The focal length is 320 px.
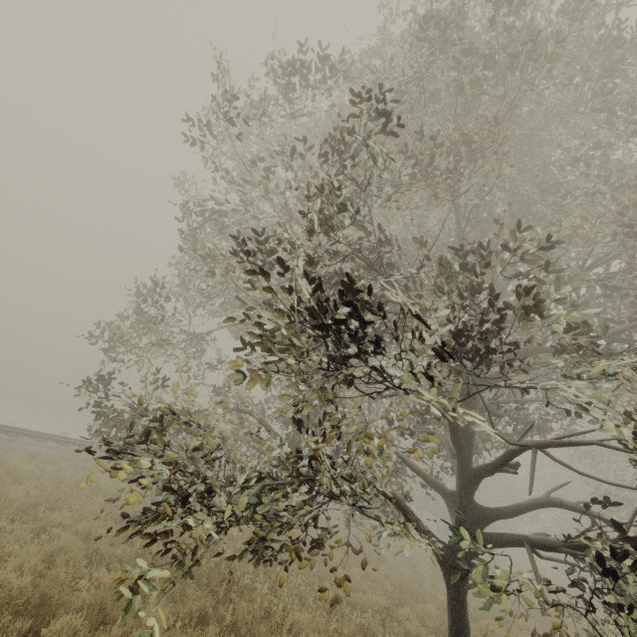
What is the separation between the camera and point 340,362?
348 cm

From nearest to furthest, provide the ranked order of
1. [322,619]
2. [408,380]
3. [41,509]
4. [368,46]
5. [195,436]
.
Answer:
[408,380] → [195,436] → [322,619] → [41,509] → [368,46]

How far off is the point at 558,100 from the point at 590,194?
122 inches

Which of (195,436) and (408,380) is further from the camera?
(195,436)

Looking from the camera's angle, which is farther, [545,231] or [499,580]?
[545,231]

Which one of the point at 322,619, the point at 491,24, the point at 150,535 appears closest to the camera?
the point at 150,535

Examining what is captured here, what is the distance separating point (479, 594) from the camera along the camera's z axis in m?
3.39

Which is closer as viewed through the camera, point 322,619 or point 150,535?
point 150,535

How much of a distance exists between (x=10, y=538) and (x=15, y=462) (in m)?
6.13

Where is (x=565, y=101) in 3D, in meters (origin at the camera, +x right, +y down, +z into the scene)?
(5.19, -4.56, 6.68)

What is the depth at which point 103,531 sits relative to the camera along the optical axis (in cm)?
754

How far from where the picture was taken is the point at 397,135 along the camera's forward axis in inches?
154

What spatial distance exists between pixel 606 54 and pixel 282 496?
9.71 meters

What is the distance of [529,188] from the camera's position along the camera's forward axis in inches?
318

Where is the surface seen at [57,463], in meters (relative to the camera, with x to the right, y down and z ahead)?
(-10.66, 5.91, 12.99)

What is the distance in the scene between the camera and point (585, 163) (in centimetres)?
691

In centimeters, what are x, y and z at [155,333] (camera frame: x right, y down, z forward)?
(-607, 58, 1188)

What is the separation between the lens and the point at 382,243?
5516 mm

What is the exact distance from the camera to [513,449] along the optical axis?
500 cm

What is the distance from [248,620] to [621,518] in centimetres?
1927

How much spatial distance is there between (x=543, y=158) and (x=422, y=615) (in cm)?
1223

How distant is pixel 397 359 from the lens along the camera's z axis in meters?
3.03
